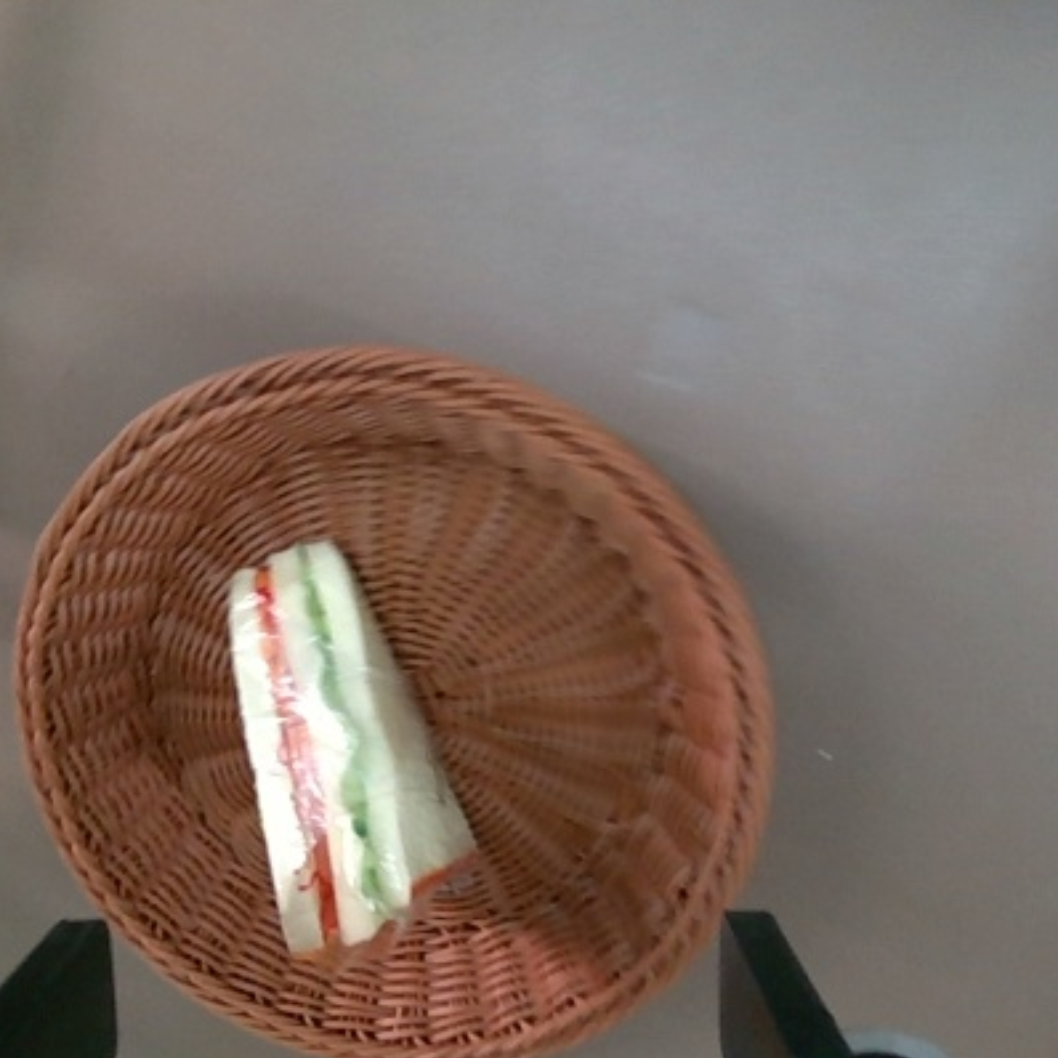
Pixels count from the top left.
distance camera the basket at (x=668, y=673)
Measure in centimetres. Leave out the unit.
41.1
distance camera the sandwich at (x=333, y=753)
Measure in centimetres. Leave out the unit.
35.8
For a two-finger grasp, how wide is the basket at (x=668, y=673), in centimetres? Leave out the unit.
29.2
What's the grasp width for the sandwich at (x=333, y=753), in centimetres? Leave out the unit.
7.0
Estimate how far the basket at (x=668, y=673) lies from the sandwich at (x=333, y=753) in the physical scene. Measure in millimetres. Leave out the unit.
138
